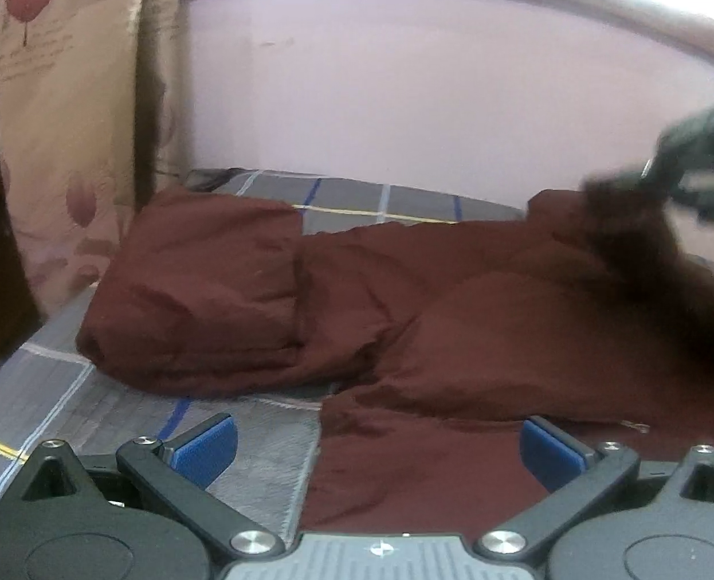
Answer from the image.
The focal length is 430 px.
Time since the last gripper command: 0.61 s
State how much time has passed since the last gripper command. It has been 0.61 s since the last gripper command.
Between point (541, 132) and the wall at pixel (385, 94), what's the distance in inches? 9.3 inches
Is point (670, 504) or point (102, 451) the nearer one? point (670, 504)
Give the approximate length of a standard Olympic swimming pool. 50 metres
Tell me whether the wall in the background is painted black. No, it is pale pinkish.
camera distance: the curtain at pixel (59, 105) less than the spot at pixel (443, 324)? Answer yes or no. no
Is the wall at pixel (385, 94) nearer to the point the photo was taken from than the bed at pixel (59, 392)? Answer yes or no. no
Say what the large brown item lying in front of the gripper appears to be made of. It appears to be made of woven fabric.
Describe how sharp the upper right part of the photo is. The upper right is blurry, with a dark gripper-like shape and the cloth it touches smeared as if by motion.
